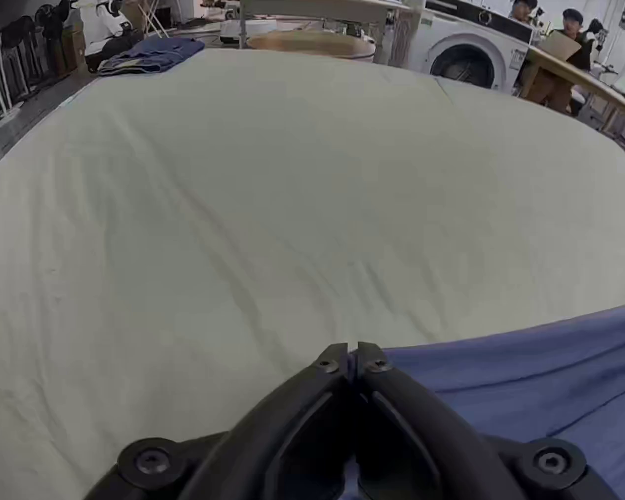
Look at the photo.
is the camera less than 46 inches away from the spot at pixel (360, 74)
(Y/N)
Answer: Y
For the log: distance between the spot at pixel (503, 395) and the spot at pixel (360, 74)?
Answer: Around 28.5 inches
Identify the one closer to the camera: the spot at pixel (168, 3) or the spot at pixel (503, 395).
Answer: The spot at pixel (503, 395)
